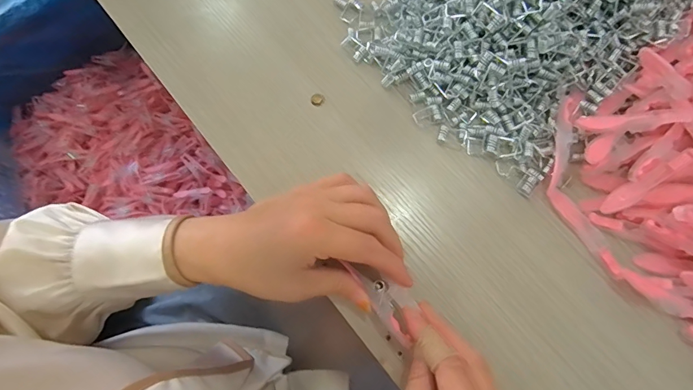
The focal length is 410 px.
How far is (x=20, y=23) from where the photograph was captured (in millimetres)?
789

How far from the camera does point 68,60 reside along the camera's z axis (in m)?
0.91

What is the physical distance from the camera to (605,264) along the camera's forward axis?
0.31m

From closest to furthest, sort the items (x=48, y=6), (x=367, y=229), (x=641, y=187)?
(x=367, y=229)
(x=641, y=187)
(x=48, y=6)

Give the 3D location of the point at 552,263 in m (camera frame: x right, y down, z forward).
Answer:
(0.155, 0.051, 0.309)

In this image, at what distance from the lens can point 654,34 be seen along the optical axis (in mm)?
321

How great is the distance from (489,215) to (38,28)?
95.4 cm

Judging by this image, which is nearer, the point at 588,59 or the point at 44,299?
the point at 44,299

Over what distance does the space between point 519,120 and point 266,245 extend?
0.22m

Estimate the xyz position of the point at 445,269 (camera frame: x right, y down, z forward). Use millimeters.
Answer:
(75, 56, 311)

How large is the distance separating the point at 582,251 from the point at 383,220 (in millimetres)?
157

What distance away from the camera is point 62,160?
0.86 metres

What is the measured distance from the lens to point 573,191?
32.5cm

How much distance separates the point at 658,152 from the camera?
30.2 cm

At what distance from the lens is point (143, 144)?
2.838 feet

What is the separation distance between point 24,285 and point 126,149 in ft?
2.03

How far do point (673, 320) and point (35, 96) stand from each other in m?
1.16

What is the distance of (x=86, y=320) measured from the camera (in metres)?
0.33

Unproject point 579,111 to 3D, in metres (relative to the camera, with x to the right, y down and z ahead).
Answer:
(0.187, -0.067, 0.324)

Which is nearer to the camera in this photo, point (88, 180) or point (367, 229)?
point (367, 229)

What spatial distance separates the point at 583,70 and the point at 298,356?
0.41m

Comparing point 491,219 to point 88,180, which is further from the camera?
point 88,180

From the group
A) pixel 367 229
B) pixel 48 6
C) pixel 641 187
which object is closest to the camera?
pixel 367 229
